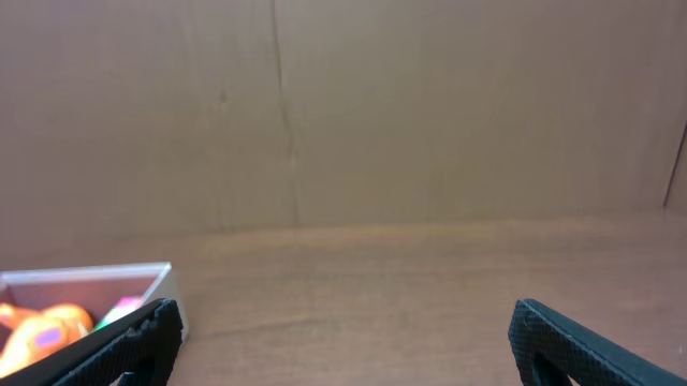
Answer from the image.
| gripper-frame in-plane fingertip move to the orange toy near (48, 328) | 25.1 centimetres left and 15.9 centimetres down |
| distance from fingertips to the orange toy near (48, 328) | 33.1 centimetres |
